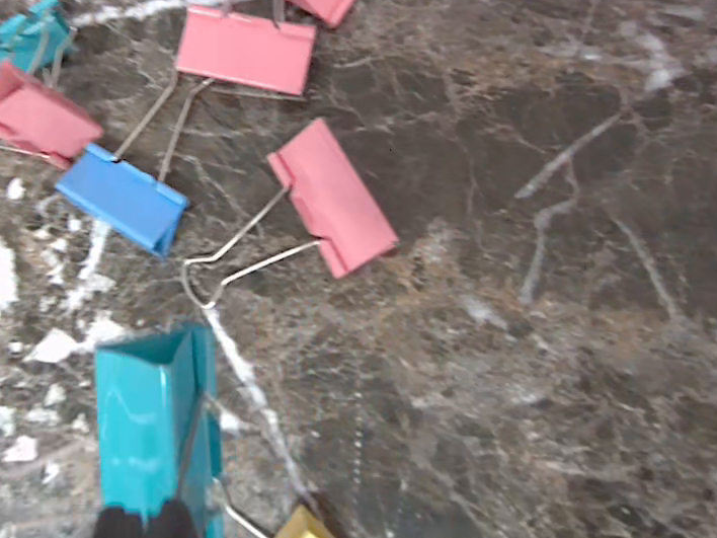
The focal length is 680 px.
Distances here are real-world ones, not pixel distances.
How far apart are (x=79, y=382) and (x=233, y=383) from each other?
65 mm

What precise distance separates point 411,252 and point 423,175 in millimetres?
28

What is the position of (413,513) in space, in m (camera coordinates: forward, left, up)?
(0.271, -0.014, -0.077)

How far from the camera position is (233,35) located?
0.261m

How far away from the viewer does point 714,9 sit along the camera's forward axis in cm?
28.1

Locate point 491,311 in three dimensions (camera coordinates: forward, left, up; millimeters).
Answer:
(276, -42, -12)

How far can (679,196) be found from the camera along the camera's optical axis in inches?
10.93

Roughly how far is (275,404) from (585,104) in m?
0.152

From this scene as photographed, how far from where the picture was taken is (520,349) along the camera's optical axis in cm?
27.5

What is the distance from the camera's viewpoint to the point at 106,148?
0.280 metres

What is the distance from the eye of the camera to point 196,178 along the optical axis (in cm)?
27.9

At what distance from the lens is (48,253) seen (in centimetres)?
27.7

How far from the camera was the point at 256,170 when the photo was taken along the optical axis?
28.0cm

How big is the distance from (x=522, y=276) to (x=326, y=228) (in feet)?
0.224

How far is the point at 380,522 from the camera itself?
0.271 metres

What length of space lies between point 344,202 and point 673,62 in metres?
0.122

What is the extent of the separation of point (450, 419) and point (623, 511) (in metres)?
0.054

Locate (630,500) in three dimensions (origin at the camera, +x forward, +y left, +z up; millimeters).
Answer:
(272, -79, -66)
